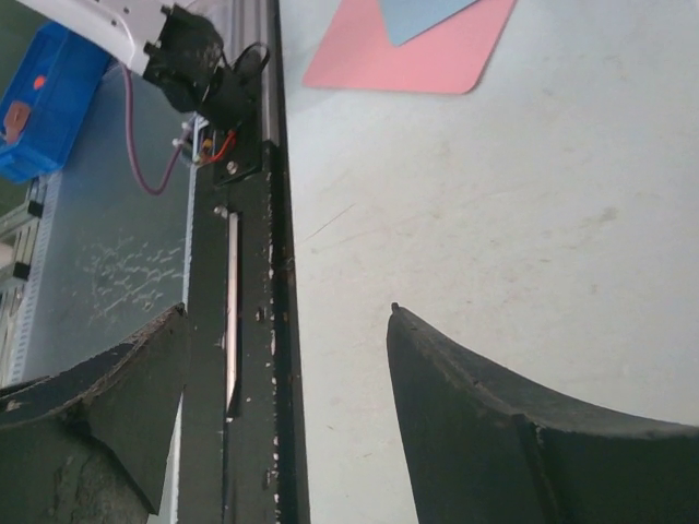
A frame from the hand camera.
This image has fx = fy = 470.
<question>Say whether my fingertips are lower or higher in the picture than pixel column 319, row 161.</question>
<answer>lower</answer>
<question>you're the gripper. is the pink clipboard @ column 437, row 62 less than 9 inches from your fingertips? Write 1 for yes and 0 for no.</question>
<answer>0</answer>
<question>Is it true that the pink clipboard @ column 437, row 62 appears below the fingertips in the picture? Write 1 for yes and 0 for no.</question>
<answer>0</answer>
